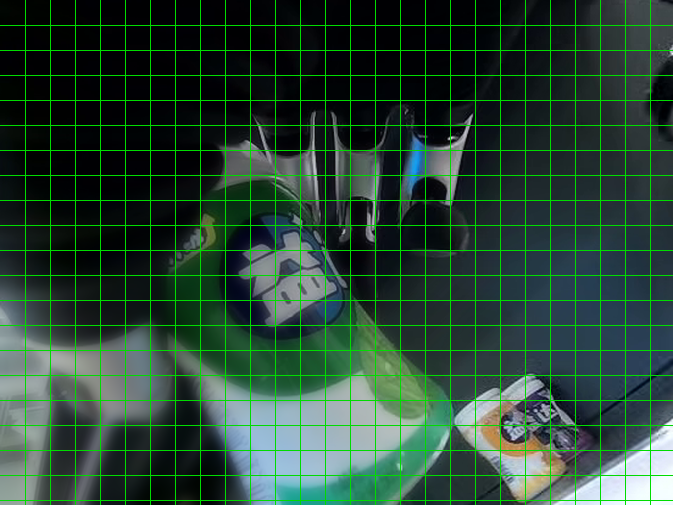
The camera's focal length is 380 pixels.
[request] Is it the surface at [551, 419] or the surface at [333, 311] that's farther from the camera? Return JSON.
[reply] {"estimate": "surface at [551, 419]"}
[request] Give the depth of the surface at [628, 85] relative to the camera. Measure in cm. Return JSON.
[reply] {"estimate_cm": 38.1}
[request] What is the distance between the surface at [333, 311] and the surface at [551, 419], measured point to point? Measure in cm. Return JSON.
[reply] {"estimate_cm": 37.8}
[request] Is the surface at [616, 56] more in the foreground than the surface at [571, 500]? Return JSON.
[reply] {"estimate": false}
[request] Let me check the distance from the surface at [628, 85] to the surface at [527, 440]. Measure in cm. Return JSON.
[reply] {"estimate_cm": 35.0}
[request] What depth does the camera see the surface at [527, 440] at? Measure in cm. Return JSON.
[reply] {"estimate_cm": 34.9}
